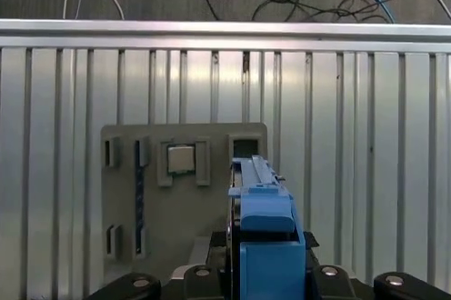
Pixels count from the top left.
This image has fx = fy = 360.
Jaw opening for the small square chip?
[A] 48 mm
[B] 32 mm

[B] 32 mm

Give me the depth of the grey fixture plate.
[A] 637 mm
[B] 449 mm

[B] 449 mm

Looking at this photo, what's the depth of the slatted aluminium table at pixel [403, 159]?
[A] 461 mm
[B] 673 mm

[A] 461 mm

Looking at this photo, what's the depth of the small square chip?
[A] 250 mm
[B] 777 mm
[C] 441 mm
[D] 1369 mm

[C] 441 mm

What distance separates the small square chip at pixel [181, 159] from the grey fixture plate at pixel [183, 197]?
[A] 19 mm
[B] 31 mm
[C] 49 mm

[C] 49 mm

